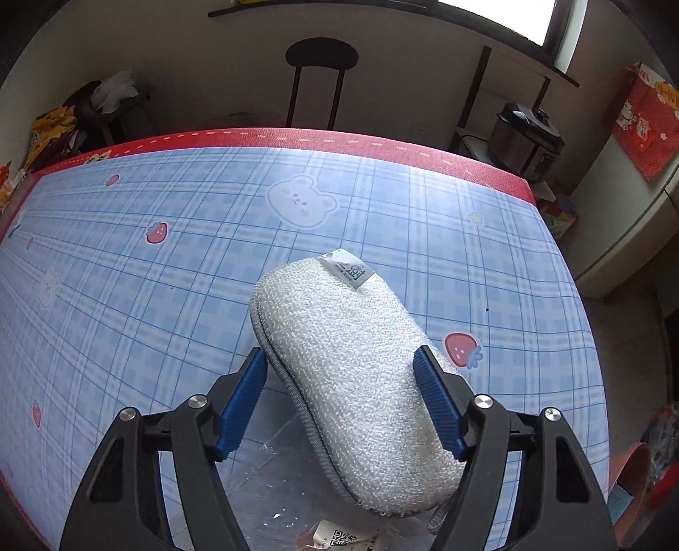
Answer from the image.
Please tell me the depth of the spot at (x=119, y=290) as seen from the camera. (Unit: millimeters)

167

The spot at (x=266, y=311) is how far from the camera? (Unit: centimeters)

12.5

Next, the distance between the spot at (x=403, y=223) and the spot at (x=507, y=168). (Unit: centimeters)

86.3

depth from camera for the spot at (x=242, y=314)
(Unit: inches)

6.5

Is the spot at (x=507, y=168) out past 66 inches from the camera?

no

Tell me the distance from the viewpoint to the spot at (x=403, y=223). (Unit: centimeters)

20.9

